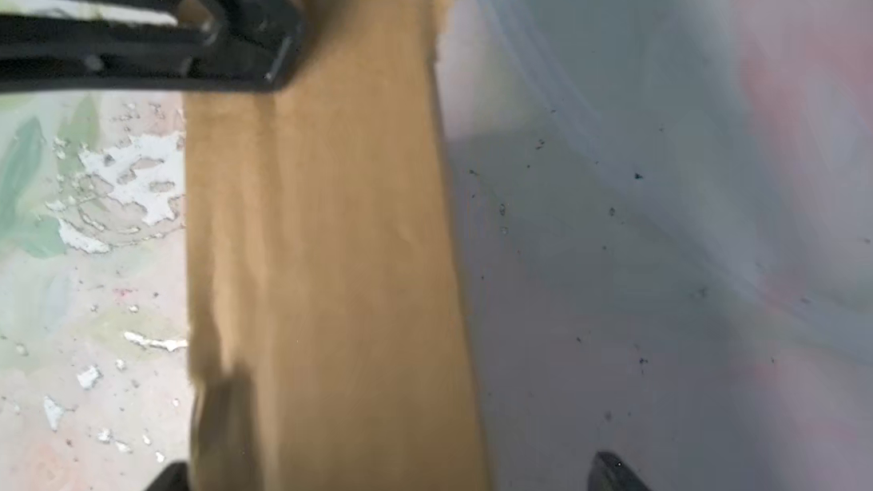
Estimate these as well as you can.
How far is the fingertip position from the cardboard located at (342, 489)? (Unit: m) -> It's 0.012 m.
